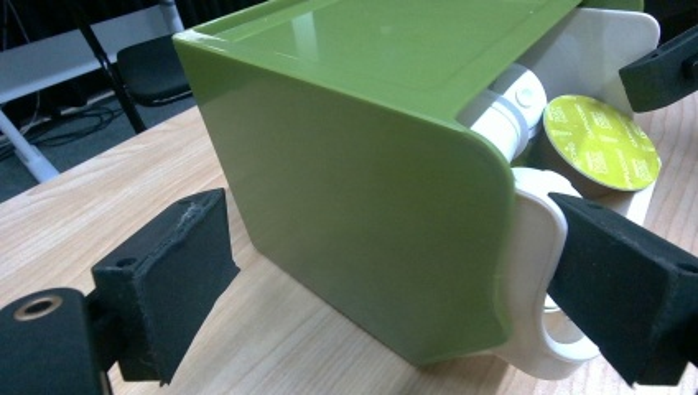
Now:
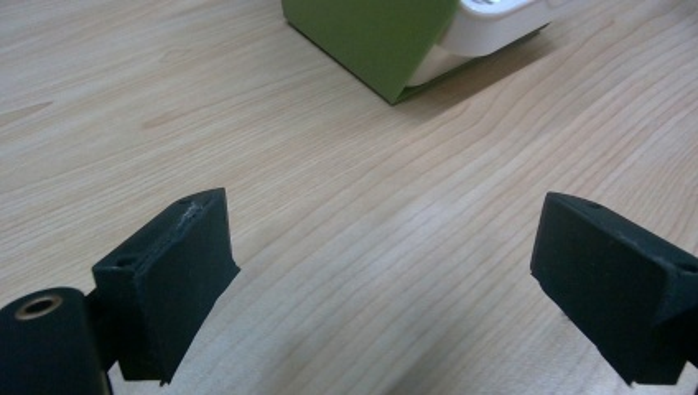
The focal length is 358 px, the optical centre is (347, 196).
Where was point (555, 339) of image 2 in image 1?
out of view
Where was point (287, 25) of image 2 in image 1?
[257, 252]
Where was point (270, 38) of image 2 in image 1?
[244, 279]
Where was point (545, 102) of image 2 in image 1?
hidden
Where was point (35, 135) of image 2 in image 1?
out of view
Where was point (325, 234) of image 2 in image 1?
out of view
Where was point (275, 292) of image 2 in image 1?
out of view
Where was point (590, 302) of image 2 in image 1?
on the gripper
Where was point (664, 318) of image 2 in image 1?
on the gripper
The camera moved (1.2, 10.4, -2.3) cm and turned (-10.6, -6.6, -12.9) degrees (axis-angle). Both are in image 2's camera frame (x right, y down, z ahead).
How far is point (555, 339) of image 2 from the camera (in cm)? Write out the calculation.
Same point in image 1: out of view, so can't triangulate
Depth ≈ 12.2 cm
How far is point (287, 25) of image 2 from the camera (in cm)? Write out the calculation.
Same point in image 1: (257, 252)
Lens distortion: small
With the camera's turn undone = (257, 252) rotated by (10.6, 6.6, 12.9) degrees = (298, 169)
Shift in y = 169 - 25 = 144 px
Pixels from centre = 169 - 196 = -27 px
Depth = (focal length × move down - pixels from centre × move ahead) / shift = (358 × 10.4 - (-27) × (-2.3)) / 144 = (3723.2 - 62.1) / 144 = 3661.1 / 144 = 25.4 cm
